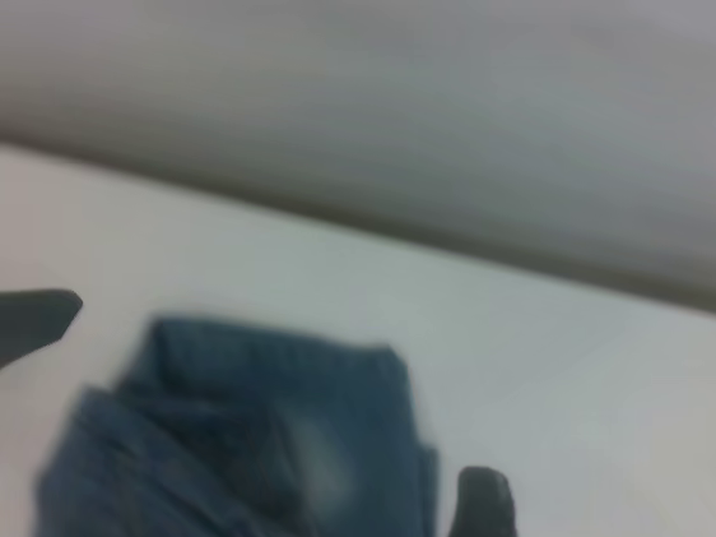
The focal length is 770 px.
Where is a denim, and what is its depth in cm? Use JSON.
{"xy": [252, 472], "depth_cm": 58.7}
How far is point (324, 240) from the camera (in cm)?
67.9
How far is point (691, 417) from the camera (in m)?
0.604
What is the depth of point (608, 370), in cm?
62.2
